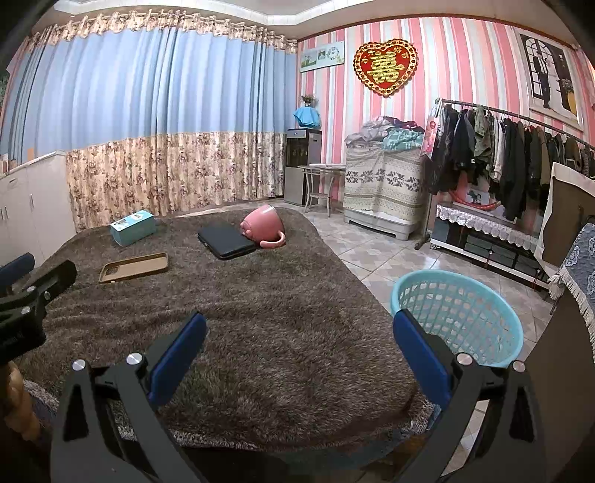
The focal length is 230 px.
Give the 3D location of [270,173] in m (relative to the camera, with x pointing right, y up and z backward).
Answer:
(-0.382, 0.965, -3.050)

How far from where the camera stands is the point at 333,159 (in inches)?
110.72

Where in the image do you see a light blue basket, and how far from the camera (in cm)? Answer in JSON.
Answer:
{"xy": [459, 312], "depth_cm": 37.0}

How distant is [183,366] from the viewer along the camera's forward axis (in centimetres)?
7.4

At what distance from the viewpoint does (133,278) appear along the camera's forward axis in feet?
1.047

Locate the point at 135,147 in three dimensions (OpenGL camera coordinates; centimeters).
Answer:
(-167.9, 99.6, -177.4)

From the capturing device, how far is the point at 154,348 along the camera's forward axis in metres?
0.068

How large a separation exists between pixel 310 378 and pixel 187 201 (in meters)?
2.672

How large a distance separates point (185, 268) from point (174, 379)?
0.343 metres

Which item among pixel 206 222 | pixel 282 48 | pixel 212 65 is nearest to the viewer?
pixel 206 222

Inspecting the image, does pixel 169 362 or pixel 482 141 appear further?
pixel 482 141

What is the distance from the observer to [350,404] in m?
0.169

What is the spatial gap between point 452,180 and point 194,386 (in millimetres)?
2154

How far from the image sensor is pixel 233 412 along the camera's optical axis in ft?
0.502

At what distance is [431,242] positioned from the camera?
1815mm

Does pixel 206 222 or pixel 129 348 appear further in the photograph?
pixel 206 222

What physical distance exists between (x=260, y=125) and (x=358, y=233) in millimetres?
1900

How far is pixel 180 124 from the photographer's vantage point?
202.9 centimetres
